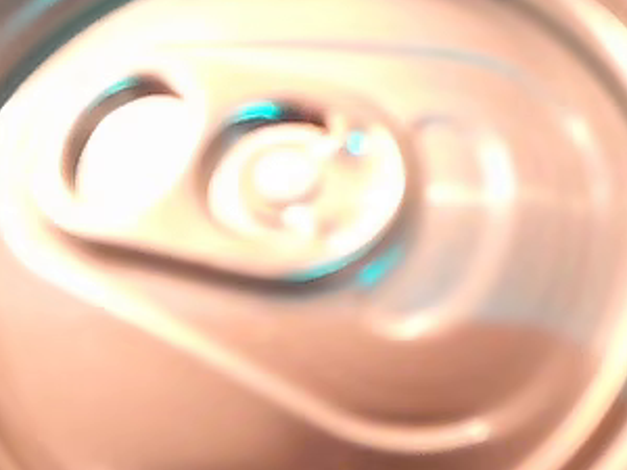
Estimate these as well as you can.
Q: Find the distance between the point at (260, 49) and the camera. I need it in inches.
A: Close to 3.4 in.
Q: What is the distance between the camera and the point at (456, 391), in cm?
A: Its depth is about 7.2 cm.
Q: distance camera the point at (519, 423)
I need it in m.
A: 0.072 m from the camera.
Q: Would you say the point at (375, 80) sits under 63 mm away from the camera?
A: No
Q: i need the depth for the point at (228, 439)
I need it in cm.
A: It's 7.2 cm away.
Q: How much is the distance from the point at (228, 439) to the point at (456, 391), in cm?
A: My estimate is 1.8 cm.
